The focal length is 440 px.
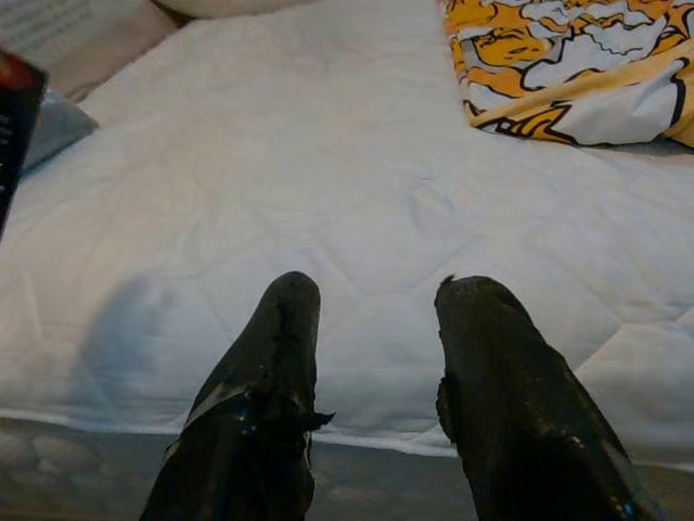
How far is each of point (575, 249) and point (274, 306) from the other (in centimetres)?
31.6

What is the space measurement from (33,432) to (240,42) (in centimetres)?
82.9

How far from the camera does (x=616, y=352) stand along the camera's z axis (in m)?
0.297

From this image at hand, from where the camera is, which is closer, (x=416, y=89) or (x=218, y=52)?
(x=416, y=89)

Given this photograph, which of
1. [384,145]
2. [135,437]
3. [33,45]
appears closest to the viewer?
[135,437]

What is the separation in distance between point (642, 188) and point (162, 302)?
0.417 m

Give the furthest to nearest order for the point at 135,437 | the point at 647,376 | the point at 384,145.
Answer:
1. the point at 384,145
2. the point at 135,437
3. the point at 647,376

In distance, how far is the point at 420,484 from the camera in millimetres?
361

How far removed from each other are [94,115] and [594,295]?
0.785 meters

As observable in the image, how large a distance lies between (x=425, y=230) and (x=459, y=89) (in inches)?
11.13

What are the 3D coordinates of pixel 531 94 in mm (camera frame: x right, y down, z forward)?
(203, -178, 467)

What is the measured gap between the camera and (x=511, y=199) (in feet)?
1.274

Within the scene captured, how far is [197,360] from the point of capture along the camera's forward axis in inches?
13.73

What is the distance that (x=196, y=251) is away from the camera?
0.410 metres

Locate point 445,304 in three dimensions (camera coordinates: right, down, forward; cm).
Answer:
(2.2, 0.9, 9.5)

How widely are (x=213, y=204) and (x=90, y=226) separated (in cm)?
13.1

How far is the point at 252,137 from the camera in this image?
0.577 m

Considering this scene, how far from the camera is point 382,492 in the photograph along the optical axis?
0.379 meters

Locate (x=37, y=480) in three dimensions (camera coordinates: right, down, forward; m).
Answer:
(-0.299, 0.215, 0.438)

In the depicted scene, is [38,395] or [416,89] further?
[416,89]

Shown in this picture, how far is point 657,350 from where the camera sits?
0.294 m

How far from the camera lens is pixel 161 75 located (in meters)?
0.869

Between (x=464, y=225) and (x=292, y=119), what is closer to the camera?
(x=464, y=225)
